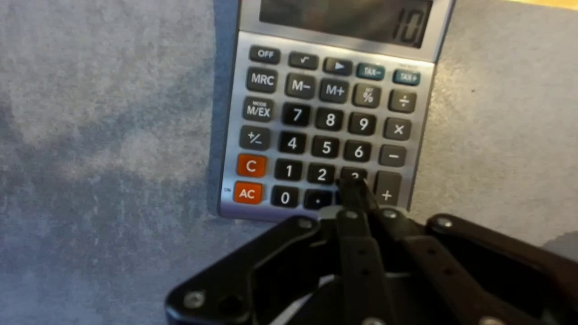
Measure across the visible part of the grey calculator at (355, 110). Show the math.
True span ≈ 10.2 cm
Endpoints: (230, 96), (425, 119)
Apparent span = √((425 − 230)² + (119 − 96)²) = 196 px
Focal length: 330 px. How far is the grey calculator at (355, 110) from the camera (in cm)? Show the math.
Depth = focal length × true span / apparent span = 330 × 10.2 / 196 = 17.2 cm
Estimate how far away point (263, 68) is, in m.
0.16
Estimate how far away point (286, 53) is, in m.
0.16
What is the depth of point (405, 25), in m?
0.17
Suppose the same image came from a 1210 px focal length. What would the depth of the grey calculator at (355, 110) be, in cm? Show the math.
Depth = focal length × true span / apparent span = 1210 × 10.2 / 196 = 63.0 cm
